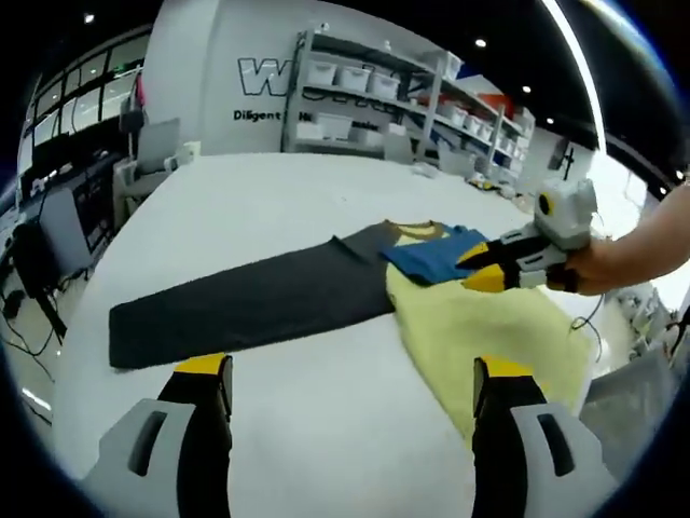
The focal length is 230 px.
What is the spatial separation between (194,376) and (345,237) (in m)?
0.300

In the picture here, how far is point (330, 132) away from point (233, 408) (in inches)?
95.25

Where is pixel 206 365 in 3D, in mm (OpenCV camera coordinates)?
(-66, 49, 82)

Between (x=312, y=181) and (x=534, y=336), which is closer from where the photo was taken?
(x=534, y=336)

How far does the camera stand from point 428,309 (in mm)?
252

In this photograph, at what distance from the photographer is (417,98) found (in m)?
2.491

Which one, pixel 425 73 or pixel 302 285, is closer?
pixel 302 285

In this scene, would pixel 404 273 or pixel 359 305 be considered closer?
pixel 359 305

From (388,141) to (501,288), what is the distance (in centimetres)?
224.1

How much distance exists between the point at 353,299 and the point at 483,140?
366.6cm

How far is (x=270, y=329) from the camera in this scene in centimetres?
19.4

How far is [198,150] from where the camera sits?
2.102ft

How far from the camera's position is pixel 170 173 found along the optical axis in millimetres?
1278

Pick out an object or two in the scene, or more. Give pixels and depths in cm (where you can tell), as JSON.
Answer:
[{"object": "broad white table", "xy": [270, 194], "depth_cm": 46.3}, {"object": "chair", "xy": [151, 146]}, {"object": "white wall", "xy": [205, 65]}]

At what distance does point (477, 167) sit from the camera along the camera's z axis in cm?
318.2

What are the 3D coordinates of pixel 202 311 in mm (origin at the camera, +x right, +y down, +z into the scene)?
(-147, 53, 190)

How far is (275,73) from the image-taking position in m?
1.781

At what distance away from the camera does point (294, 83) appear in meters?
1.841
